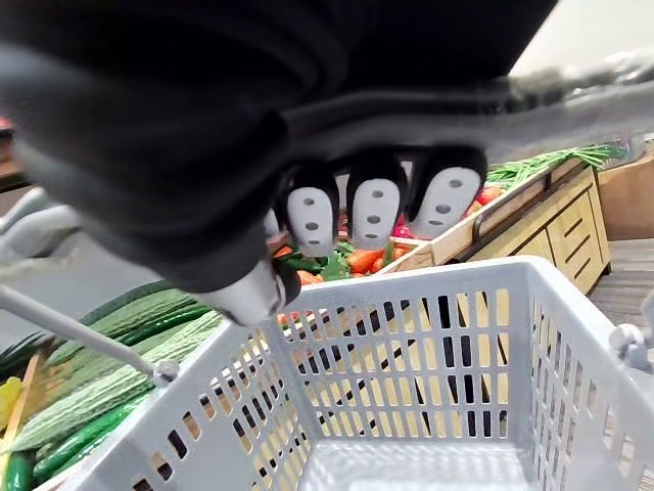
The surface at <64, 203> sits 2 in from the camera.
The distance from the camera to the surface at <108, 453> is 6 in.
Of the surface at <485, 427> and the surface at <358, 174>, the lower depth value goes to the surface at <358, 174>.
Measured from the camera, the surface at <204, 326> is 24 in away.
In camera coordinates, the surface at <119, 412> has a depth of 19 in.
